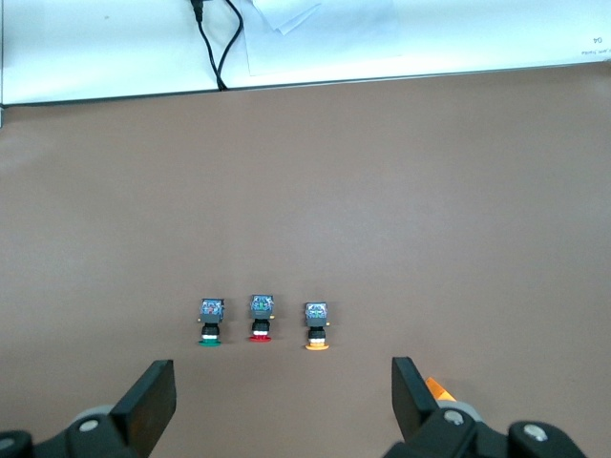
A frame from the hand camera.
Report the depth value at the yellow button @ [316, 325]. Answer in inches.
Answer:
The yellow button @ [316, 325] sits about 24.6 inches away.
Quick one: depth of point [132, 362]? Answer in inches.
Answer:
Roughly 25.4 inches.
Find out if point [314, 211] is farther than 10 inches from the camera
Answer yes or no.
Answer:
Yes
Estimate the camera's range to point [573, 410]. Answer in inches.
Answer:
24.8 inches, roughly.
